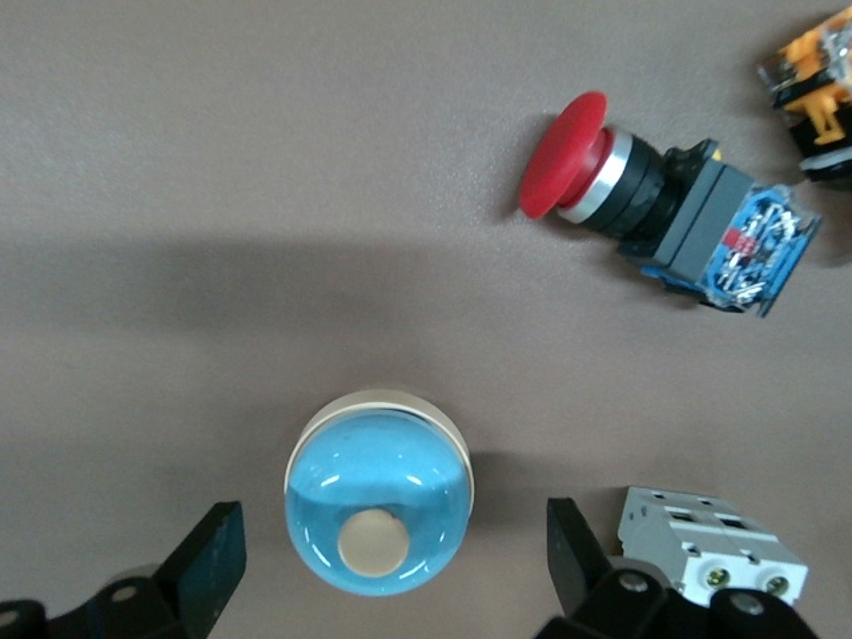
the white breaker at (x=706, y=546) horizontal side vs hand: right
